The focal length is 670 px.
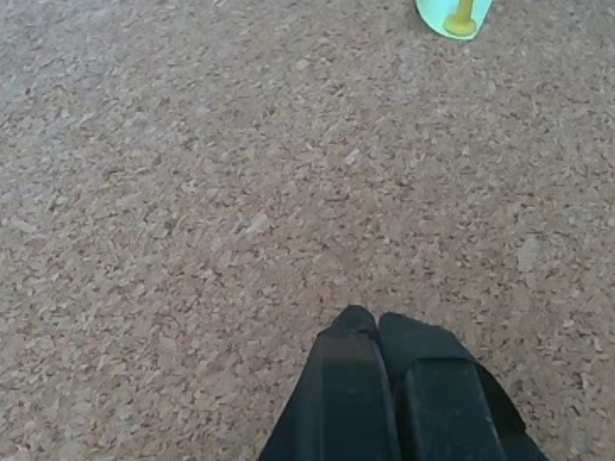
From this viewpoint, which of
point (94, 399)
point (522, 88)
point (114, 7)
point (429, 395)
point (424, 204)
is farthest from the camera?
point (114, 7)

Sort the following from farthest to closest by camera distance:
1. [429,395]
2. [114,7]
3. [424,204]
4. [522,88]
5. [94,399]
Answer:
[114,7], [522,88], [424,204], [94,399], [429,395]

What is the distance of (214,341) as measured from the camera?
0.363 ft

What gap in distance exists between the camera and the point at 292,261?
12.1 cm

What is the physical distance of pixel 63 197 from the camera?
13.8 centimetres

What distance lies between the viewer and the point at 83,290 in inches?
4.75

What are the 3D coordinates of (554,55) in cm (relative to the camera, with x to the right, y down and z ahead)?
(5.8, -4.1, 15.8)

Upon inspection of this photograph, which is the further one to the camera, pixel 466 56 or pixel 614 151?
pixel 466 56

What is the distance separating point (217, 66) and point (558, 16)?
86 millimetres

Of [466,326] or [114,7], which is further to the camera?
[114,7]

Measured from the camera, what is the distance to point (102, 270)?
12.3 centimetres

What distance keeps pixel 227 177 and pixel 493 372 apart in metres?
0.067

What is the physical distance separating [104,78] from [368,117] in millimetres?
67

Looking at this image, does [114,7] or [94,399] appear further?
[114,7]

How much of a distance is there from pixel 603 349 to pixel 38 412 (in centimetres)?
9.0

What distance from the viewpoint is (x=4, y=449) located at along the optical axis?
10.0cm

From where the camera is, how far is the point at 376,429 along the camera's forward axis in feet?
0.220

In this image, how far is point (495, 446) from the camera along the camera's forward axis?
67 mm

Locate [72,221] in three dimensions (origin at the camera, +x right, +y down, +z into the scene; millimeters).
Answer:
(-47, -2, 133)

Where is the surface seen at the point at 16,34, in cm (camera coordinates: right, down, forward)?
(-7.9, -5.3, 18.6)

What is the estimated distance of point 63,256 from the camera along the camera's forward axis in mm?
127

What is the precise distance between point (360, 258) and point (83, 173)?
2.50 inches

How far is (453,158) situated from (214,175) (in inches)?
1.93
